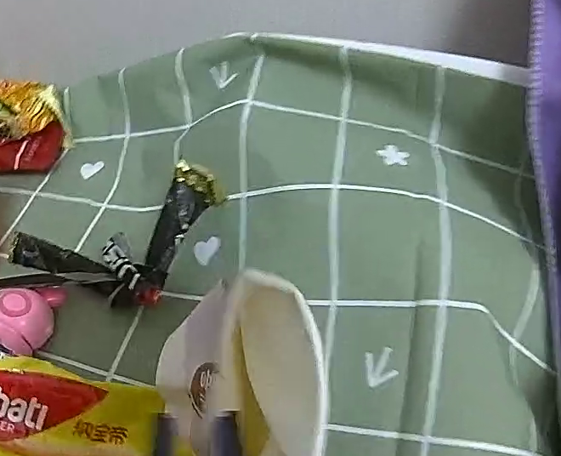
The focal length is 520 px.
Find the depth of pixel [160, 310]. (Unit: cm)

24.4

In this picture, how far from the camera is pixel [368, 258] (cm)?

21.3

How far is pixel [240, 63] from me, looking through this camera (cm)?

27.0

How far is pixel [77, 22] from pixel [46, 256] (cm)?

16.1

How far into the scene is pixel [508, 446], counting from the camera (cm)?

16.9

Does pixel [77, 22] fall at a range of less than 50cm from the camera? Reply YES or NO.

YES

